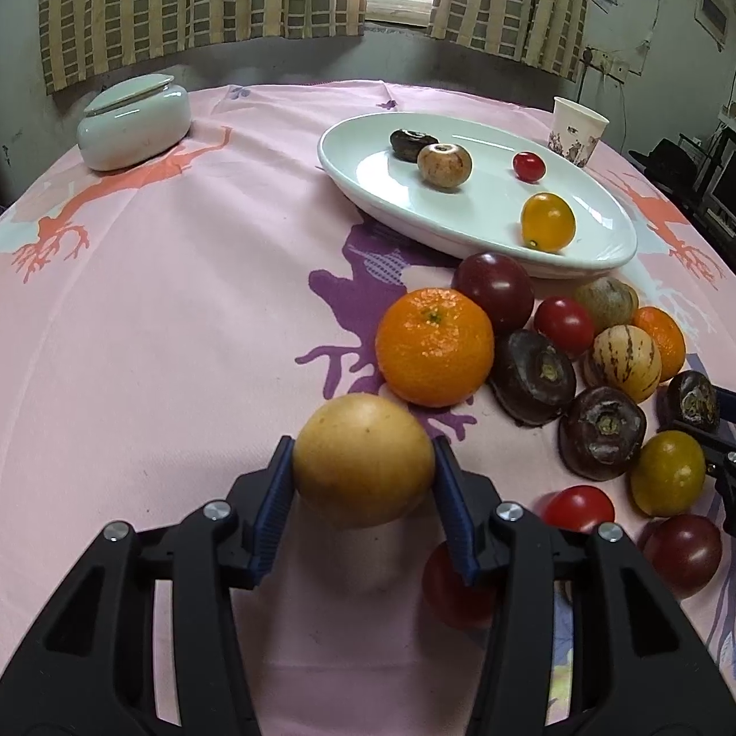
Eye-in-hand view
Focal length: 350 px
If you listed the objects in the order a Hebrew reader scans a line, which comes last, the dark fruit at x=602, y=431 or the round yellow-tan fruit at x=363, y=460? The round yellow-tan fruit.
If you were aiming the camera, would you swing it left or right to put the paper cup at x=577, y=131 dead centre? Right.
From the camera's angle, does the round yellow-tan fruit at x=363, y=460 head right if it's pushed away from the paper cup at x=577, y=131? No.
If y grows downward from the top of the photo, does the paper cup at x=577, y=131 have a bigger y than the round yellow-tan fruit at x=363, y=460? No.
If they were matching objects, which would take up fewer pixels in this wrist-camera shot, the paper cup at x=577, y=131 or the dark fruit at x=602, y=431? The paper cup.
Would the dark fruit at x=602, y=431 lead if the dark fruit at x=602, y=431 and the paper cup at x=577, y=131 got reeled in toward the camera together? Yes.
